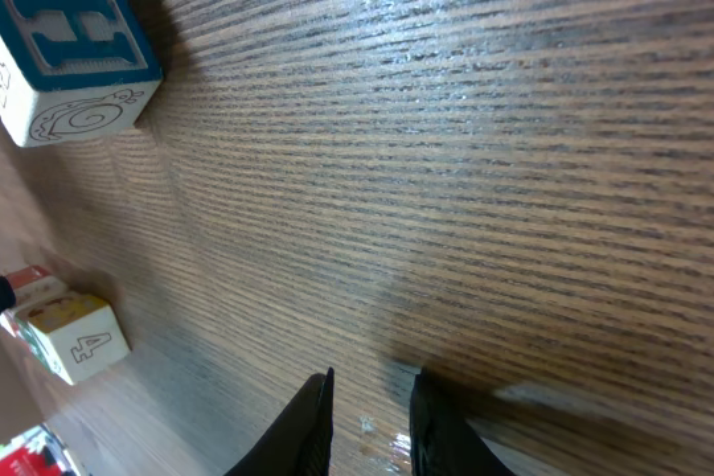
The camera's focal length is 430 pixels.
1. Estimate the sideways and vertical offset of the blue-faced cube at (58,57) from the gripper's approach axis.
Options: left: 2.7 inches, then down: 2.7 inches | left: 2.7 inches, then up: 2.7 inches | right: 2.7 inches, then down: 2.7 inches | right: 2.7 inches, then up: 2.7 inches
left: 2.7 inches, then up: 2.7 inches
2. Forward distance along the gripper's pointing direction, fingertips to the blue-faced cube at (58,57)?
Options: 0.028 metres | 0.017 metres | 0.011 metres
0.028 metres
